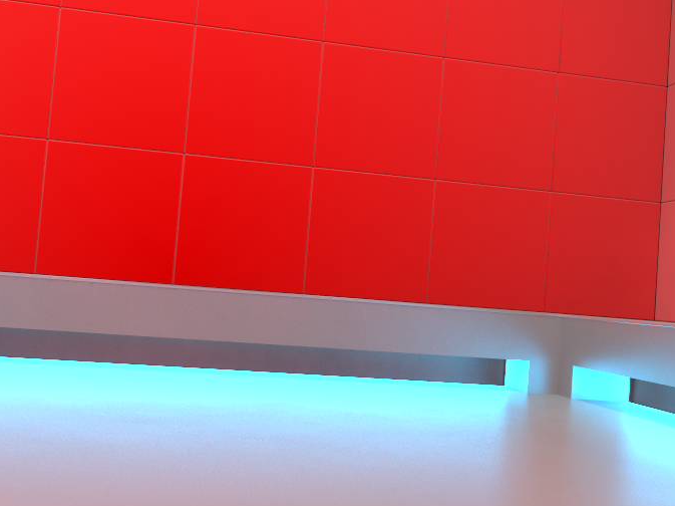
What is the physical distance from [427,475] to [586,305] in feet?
8.19

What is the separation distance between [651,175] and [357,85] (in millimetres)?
1316

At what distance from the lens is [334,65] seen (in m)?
3.51

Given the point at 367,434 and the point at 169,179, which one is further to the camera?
the point at 169,179

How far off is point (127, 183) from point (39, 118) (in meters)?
0.39

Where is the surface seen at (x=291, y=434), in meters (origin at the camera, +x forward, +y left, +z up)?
(1.64, 0.08, -0.33)

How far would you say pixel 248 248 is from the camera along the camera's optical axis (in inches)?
135

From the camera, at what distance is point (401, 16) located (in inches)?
141

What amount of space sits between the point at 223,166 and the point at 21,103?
0.77 m

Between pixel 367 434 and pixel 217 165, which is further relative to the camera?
pixel 217 165

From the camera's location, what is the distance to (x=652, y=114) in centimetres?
376

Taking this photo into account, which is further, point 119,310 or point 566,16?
point 566,16

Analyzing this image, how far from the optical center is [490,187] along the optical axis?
3618 mm

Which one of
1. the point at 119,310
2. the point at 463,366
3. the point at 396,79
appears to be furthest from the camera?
the point at 396,79

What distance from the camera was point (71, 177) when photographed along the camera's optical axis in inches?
130

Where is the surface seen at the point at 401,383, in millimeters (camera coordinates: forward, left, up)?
(2793, -202, -407)

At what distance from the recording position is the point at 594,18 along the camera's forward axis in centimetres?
373

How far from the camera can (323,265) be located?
3479mm

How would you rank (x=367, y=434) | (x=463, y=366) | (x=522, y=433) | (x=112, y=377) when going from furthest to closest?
(x=463, y=366)
(x=112, y=377)
(x=522, y=433)
(x=367, y=434)

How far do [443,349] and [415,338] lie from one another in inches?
3.8

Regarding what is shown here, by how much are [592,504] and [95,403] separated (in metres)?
1.06

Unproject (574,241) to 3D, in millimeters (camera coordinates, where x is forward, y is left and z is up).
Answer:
(3678, -983, 48)

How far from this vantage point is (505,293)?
3.62m
